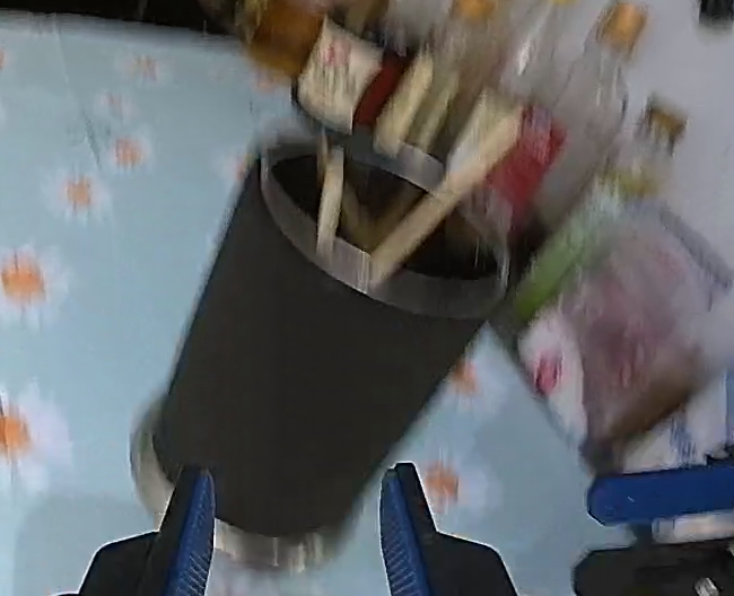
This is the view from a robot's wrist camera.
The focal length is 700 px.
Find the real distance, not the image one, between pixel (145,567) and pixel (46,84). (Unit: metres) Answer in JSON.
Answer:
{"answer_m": 0.554}
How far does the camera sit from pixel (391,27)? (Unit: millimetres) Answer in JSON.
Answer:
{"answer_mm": 633}
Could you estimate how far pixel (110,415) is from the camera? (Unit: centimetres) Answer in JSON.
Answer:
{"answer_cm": 32.1}
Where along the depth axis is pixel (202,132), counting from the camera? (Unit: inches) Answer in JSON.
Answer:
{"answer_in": 22.5}
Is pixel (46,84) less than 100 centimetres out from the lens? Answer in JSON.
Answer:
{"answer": true}
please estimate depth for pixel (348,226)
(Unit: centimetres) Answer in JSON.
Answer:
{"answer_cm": 29.2}
